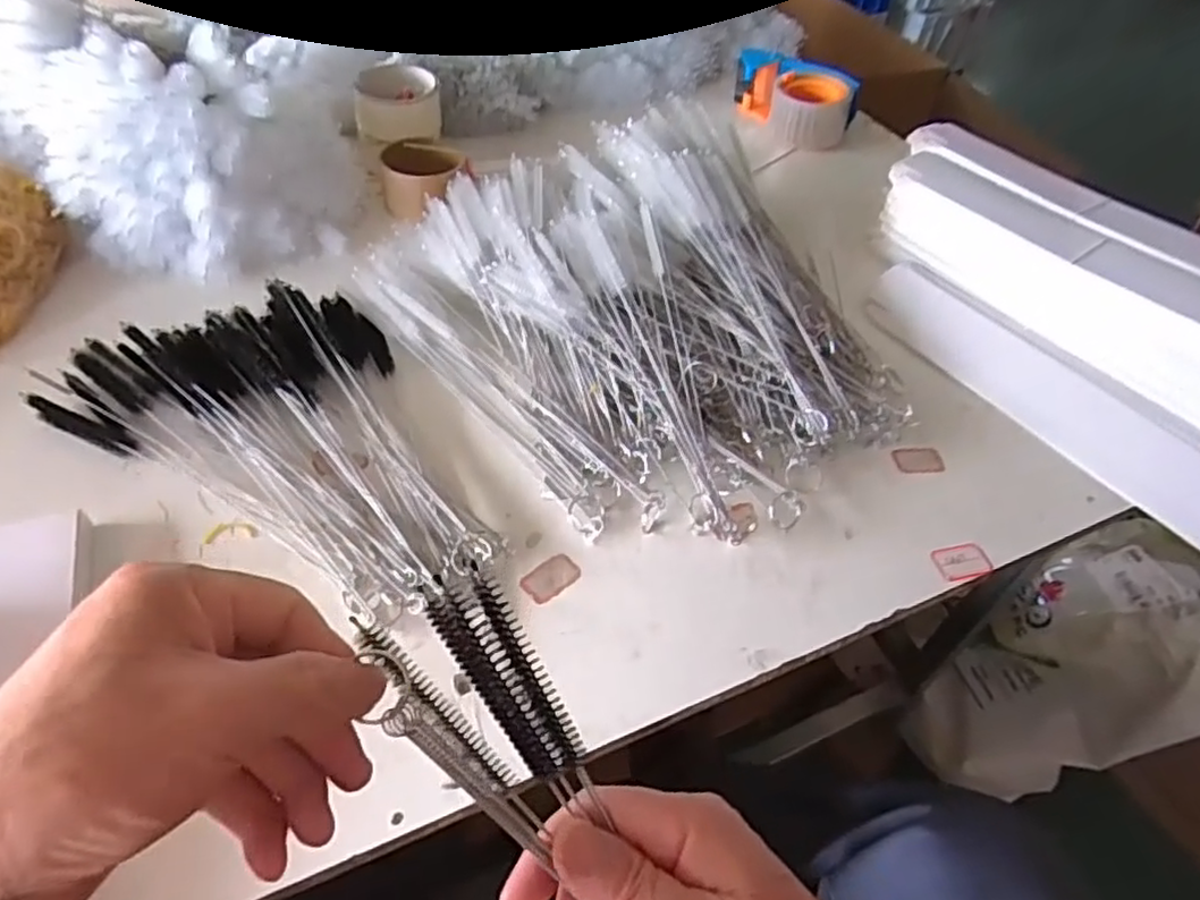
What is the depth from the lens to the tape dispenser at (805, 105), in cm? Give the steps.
Opposite edges: (734, 87), (854, 117)
True size parallel to the image plane ≈ 15.0 cm
Apparent size = √((854 - 734)² + (117 - 87)²) = 124 px
Focal length ≈ 750 px
Depth = focal length × true size / apparent size = 750 × 15.0 / 124 = 90.7 cm
